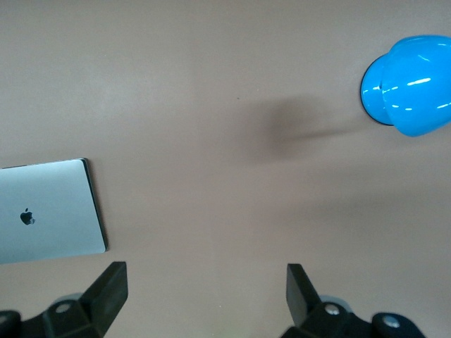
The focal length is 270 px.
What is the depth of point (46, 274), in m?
0.618
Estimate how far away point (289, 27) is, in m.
0.518
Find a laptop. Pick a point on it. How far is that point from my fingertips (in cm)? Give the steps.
Where the fingertips would meet: at (209, 269), depth: about 16.4 cm
Laptop: at (49, 213), depth: about 58.3 cm
Ahead = object depth - fingertip depth = 58.3 - 16.4 = 41.9 cm
Right of the fingertips: about -37.2 cm
Down from the fingertips: about 3.3 cm
Distance = sqrt(ahead^2 + right^2 + down^2) = sqrt(41.9^2 + (-37.2)^2 + 3.3^2) = 56.1 cm
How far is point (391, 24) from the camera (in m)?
0.514
